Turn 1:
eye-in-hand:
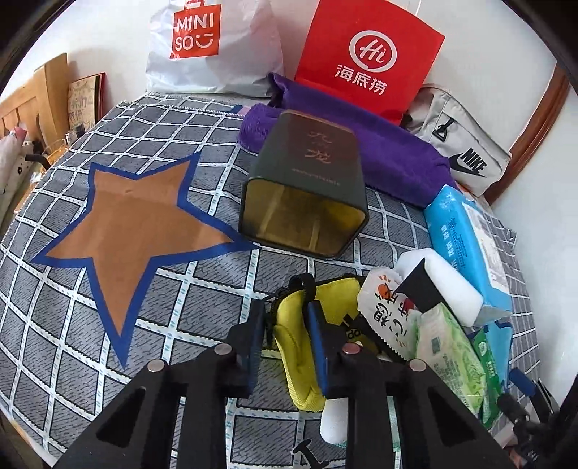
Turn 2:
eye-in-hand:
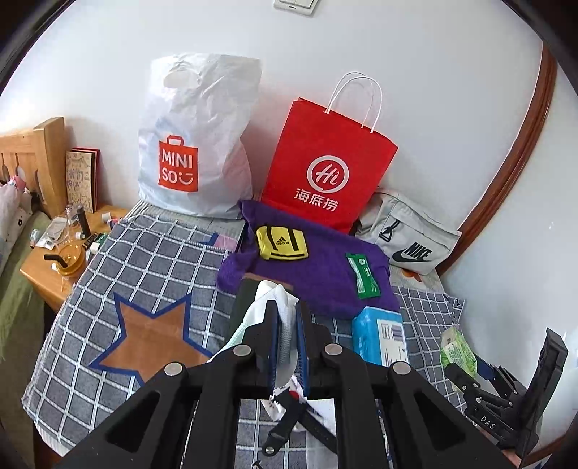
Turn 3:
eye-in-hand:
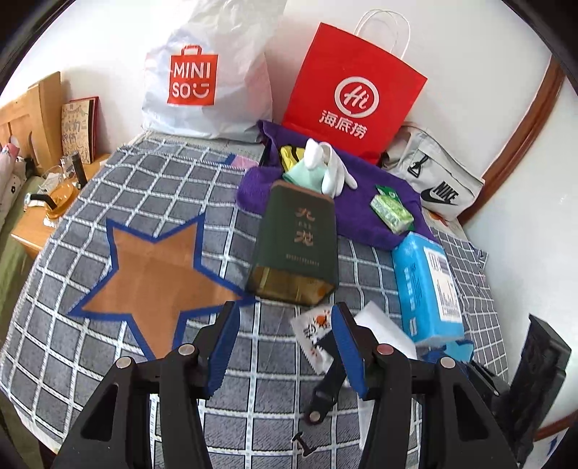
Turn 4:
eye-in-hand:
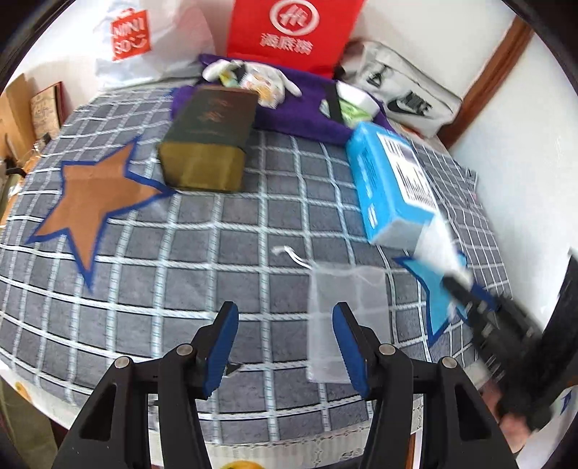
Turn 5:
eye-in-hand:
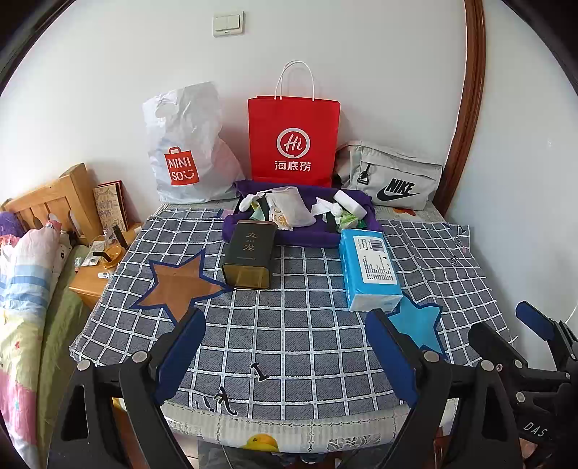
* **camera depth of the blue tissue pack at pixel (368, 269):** 0.355 m.
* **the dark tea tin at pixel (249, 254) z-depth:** 0.361 m.
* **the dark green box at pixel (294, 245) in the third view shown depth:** 0.198 m.
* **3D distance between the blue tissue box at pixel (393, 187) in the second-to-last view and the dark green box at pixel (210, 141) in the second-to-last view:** 0.173 m.
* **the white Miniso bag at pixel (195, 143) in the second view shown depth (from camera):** 0.297 m.
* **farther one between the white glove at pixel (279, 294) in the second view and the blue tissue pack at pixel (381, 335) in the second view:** The blue tissue pack.
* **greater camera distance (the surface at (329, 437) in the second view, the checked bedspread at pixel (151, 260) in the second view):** The checked bedspread at pixel (151, 260) in the second view.
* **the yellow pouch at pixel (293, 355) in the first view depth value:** 0.108 m.
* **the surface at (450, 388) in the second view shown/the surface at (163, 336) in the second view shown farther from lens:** The surface at (450, 388) in the second view shown.
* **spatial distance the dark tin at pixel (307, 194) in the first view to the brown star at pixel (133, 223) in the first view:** 0.133 m.
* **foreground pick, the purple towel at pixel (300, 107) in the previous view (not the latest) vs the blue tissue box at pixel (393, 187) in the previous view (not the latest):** The blue tissue box.
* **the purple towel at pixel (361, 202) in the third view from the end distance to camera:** 0.380 m.
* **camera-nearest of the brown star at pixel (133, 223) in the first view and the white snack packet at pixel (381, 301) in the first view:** The white snack packet.
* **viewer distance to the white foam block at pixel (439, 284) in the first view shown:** 0.131 m.
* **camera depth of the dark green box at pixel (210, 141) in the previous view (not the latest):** 0.153 m.
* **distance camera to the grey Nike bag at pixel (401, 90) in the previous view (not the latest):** 0.345 m.
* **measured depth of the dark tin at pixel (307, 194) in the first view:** 0.124 m.
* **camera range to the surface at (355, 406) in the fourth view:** 0.150 m.
